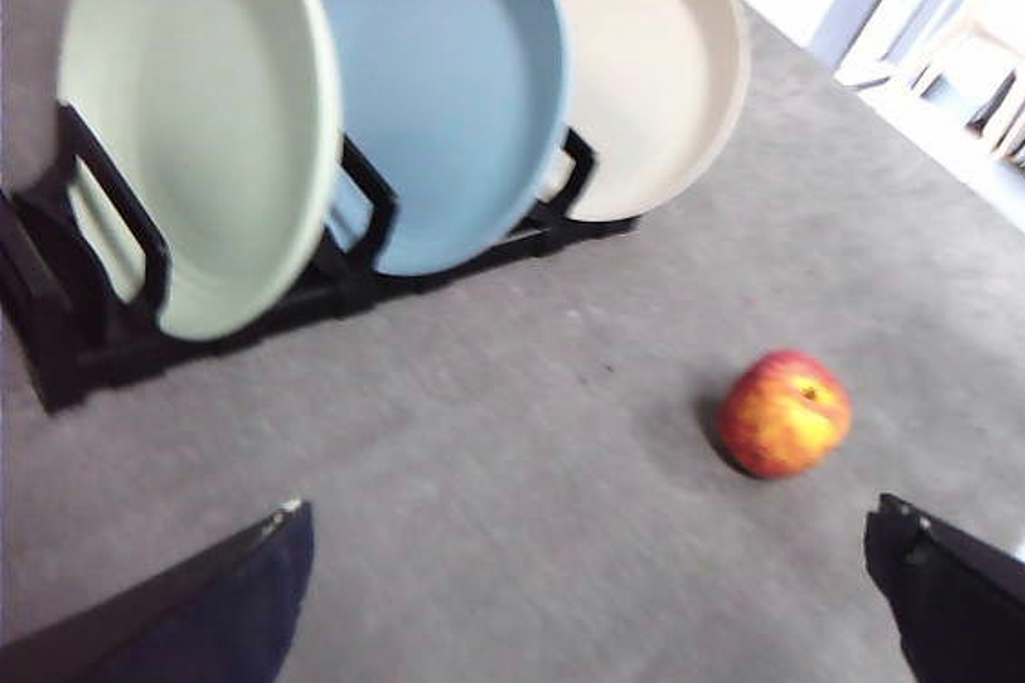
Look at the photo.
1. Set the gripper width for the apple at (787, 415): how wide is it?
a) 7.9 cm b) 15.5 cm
a) 7.9 cm
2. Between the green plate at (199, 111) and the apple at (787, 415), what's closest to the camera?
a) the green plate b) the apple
a) the green plate
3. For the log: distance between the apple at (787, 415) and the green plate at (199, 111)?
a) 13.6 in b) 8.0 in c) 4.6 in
a) 13.6 in
